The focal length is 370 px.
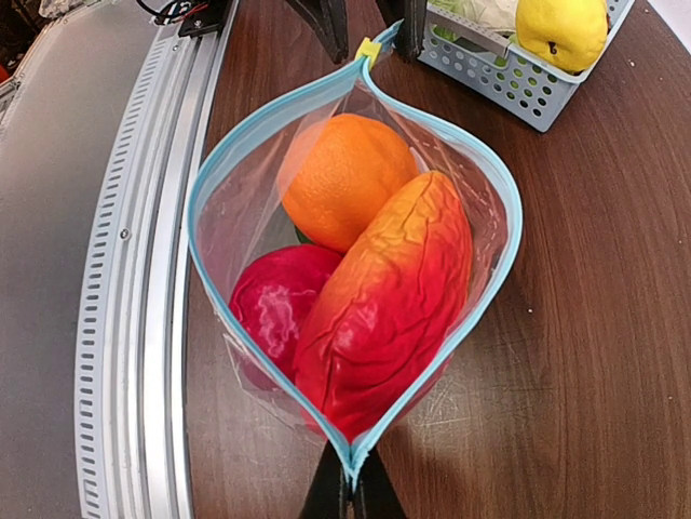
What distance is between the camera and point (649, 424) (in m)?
0.21

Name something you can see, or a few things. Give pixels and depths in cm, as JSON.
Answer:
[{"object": "yellow fruit", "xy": [561, 27], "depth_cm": 19.3}]

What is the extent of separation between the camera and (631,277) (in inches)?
9.93

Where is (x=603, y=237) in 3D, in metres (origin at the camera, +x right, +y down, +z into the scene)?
(0.220, -0.017, 0.267)

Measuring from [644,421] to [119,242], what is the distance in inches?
19.62

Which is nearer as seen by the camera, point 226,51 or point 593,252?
point 593,252

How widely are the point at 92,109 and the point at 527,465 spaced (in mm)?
622

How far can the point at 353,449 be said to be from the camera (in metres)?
0.08

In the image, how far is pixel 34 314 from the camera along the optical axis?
0.29 metres

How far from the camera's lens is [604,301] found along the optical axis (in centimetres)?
24.9

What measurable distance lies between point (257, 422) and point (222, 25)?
1.554 ft

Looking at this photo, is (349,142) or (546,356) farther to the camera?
(546,356)

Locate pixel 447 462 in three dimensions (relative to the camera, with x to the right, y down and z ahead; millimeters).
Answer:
(68, 145, 225)

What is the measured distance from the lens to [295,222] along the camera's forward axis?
171 millimetres

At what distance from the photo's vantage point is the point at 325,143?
154 mm

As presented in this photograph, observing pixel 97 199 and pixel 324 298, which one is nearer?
pixel 324 298

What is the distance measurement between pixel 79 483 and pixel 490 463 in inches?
14.26

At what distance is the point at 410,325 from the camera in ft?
0.34
